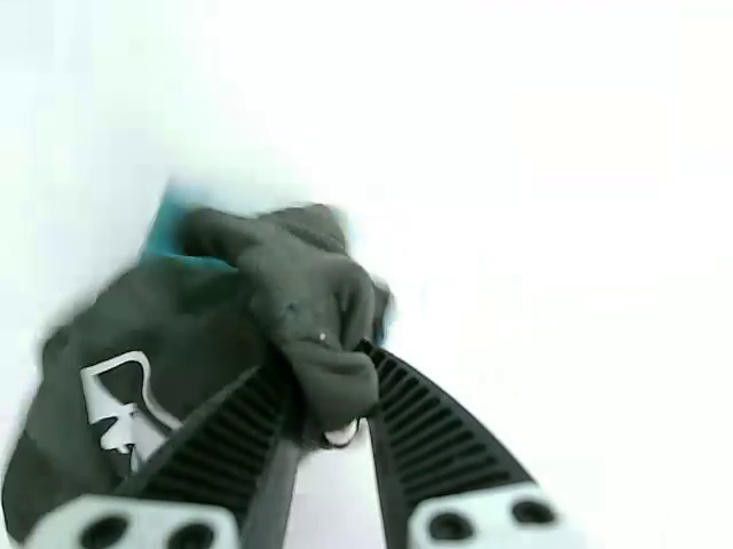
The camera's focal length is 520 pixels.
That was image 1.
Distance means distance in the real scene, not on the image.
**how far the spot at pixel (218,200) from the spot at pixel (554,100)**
It comes to 0.198 m.

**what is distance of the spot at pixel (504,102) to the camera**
Depth: 0.280 m.

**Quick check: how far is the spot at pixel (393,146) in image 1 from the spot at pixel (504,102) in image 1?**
Around 0.063 m, point to point.

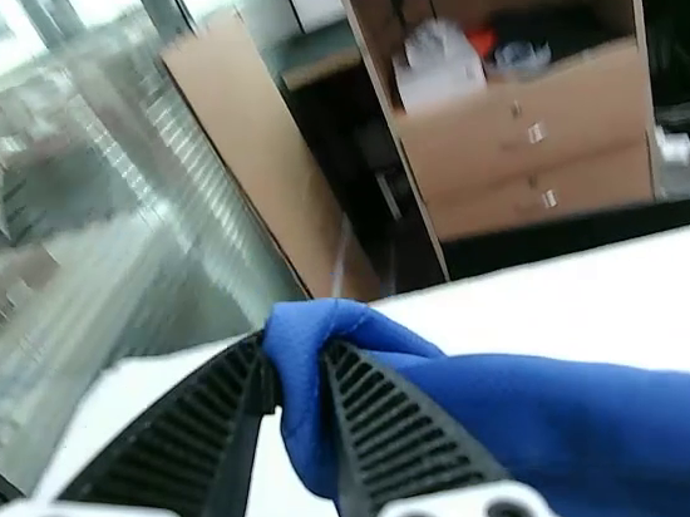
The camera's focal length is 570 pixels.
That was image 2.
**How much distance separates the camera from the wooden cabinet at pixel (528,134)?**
Roughly 1.393 m from the viewpoint.

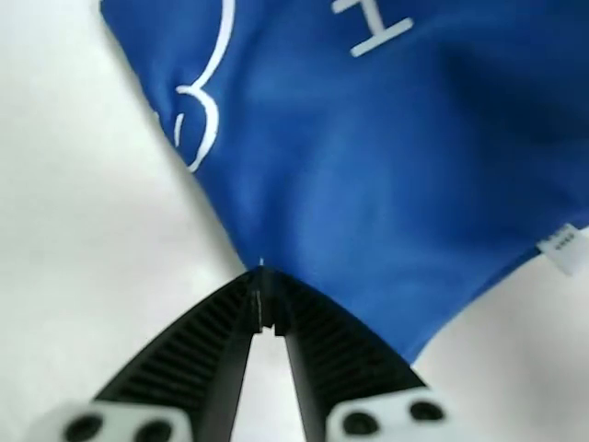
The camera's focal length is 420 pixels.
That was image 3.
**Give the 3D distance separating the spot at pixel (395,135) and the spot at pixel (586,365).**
Around 0.123 m, point to point.

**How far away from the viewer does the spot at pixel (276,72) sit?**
About 0.128 m.

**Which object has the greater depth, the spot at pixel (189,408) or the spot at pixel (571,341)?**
The spot at pixel (571,341) is further.

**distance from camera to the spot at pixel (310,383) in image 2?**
I'd say 0.119 m.

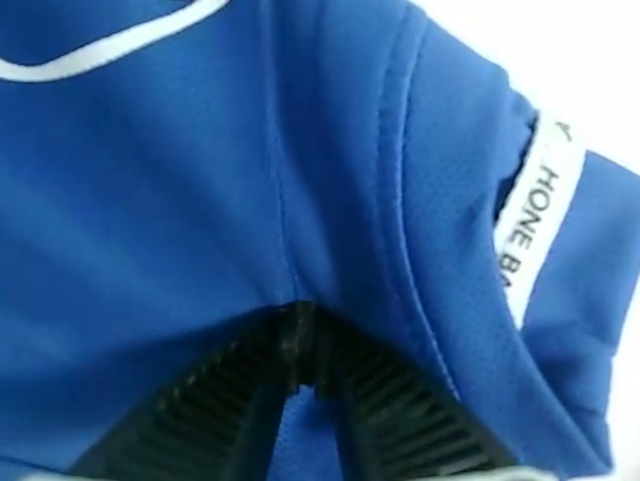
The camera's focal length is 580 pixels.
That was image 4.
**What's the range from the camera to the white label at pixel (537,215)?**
0.113 m from the camera.

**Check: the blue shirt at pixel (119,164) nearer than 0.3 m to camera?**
Yes

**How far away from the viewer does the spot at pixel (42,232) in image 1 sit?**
0.340 m from the camera.

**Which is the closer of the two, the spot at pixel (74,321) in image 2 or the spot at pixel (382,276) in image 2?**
The spot at pixel (74,321) in image 2 is in front.

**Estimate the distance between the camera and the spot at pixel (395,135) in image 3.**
Estimated at 0.135 m.

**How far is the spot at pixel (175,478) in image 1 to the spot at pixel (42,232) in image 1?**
roughly 0.314 m

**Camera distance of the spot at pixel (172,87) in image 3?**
Estimated at 0.131 m.

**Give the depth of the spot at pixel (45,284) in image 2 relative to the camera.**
0.664 m or so.

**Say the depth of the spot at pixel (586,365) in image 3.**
0.165 m.

